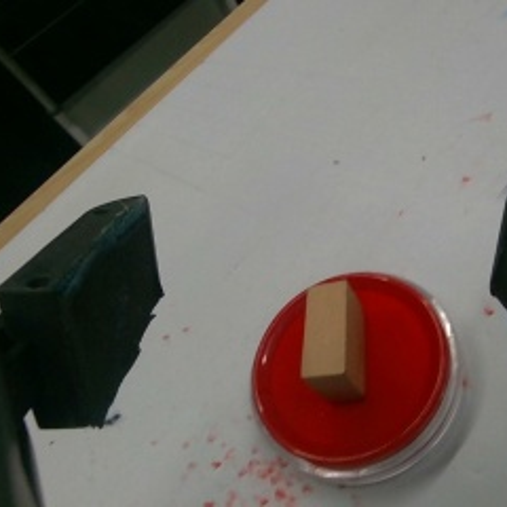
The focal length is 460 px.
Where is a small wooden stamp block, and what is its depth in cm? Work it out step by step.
Pixel: (334, 341)
Opposite edges: (332, 279), (332, 398)
Size in pixels = 398 − 279 = 119 px
Actual size ≈ 4.0 cm
Depth = focal length × actual size ÷ size in pixels = 460 × 4.0 ÷ 119 = 15.5 cm
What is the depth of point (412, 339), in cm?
16.5
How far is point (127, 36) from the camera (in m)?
1.669
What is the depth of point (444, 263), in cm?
19.5
